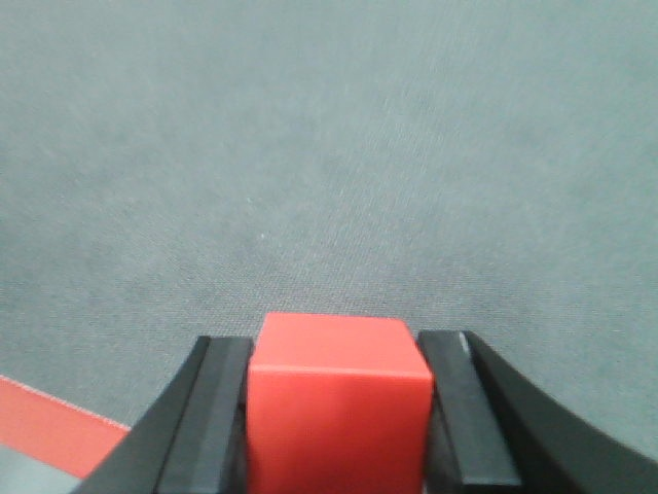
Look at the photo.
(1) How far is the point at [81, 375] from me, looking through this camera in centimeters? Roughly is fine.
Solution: 29
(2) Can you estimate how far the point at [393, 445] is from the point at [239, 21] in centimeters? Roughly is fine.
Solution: 43
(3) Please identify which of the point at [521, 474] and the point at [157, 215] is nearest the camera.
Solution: point at [521, 474]
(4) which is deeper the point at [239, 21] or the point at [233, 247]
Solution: point at [239, 21]
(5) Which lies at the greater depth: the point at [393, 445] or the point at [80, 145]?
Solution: point at [80, 145]
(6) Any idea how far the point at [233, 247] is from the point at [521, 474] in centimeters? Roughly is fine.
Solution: 28
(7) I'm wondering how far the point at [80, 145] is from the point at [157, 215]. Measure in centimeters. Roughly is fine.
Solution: 9
